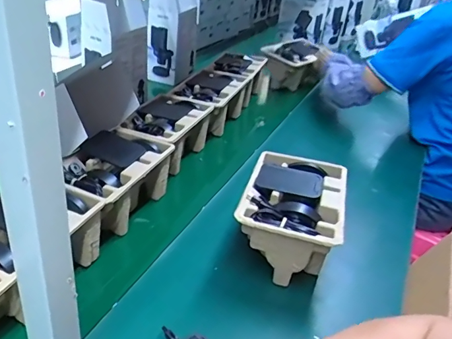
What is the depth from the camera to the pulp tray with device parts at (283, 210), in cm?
67.8
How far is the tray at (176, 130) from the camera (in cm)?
94.9
